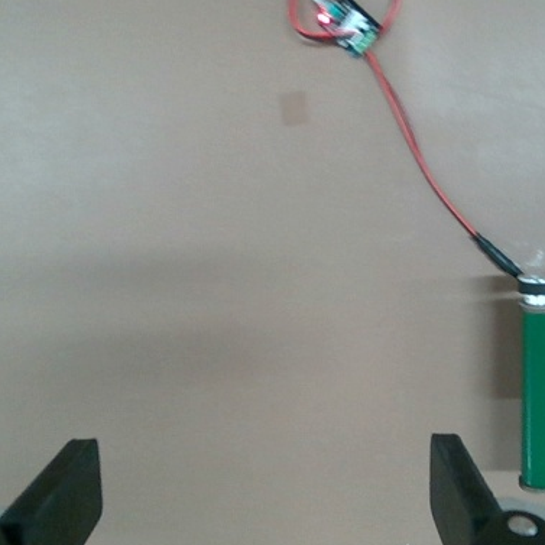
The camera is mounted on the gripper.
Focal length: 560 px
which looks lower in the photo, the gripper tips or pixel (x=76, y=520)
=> Pixel (x=76, y=520)
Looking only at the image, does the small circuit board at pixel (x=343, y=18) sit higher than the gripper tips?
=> Yes
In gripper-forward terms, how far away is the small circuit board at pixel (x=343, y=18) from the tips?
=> 34.7 centimetres
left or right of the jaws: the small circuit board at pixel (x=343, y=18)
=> Right
